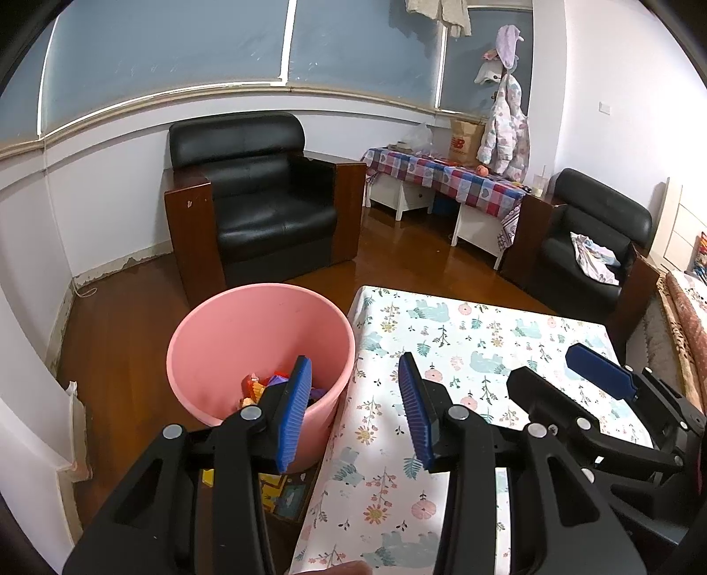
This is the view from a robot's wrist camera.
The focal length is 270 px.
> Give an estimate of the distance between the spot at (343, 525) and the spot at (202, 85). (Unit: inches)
71.7 inches.
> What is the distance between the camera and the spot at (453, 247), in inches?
71.0 inches.
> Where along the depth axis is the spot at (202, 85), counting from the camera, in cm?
102.1 centimetres.
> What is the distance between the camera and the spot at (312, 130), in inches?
64.4 inches.
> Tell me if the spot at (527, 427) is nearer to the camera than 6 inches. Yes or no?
Yes.
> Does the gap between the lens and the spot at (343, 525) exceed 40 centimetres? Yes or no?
No.
